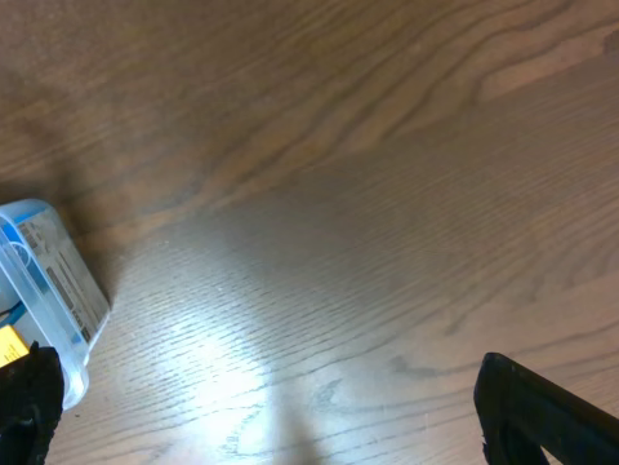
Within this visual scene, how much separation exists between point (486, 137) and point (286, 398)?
0.272 meters

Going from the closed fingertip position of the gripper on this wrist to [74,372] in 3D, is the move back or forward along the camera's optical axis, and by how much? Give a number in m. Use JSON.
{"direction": "forward", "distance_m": 0.147}

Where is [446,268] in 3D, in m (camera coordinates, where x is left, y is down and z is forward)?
(-0.113, 0.030, 0.361)

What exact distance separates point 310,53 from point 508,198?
0.197 metres

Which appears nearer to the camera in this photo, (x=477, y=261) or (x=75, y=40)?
(x=75, y=40)

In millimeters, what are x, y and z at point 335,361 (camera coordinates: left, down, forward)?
(-22, 111, 367)

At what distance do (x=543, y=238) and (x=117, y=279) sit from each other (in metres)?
0.352

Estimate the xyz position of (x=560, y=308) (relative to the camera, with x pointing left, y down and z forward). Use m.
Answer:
(-0.219, 0.066, 0.388)

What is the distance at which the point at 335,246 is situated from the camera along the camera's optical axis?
341 mm

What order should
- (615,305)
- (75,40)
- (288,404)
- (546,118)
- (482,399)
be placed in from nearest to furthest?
(482,399) → (75,40) → (546,118) → (288,404) → (615,305)

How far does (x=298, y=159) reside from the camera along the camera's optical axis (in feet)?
1.048

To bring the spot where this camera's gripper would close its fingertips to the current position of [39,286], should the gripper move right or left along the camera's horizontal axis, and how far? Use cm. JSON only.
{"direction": "left", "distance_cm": 15.6}

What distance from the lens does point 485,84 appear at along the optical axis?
32.8 cm

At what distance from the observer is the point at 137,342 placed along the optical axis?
334 mm

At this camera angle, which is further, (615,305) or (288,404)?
(615,305)

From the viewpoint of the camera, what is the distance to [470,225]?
0.355 meters

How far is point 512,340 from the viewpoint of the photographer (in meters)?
0.389

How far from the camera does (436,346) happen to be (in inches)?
14.90

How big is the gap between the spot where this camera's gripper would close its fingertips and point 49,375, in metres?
0.048

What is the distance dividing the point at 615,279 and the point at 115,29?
45.4 cm

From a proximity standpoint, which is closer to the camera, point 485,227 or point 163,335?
point 163,335

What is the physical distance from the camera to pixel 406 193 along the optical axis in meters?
0.340

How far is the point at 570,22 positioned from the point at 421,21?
0.114m

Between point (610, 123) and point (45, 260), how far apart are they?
431mm

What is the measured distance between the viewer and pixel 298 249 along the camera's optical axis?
0.337 metres

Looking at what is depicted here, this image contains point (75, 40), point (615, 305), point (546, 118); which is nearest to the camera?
point (75, 40)

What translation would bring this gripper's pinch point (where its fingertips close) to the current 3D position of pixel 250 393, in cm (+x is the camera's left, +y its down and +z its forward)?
(4.2, 10.6, 26.7)
